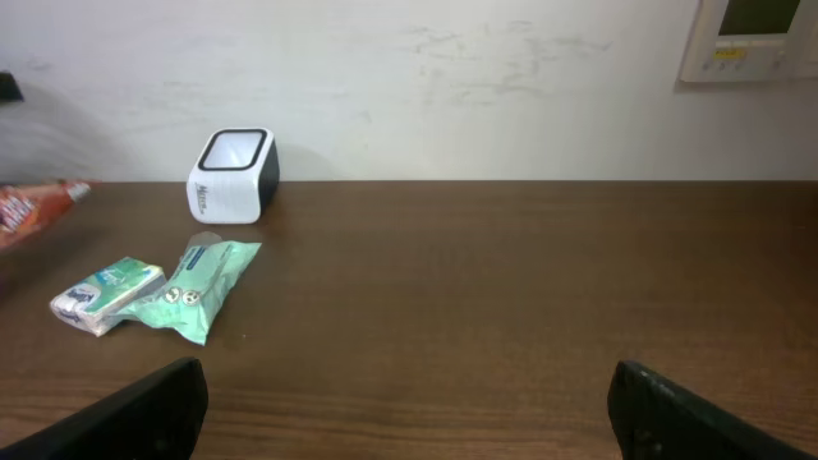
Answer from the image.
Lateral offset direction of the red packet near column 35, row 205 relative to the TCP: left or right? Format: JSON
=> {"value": "left"}
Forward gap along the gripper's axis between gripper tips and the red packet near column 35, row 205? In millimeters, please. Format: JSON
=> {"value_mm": 265}
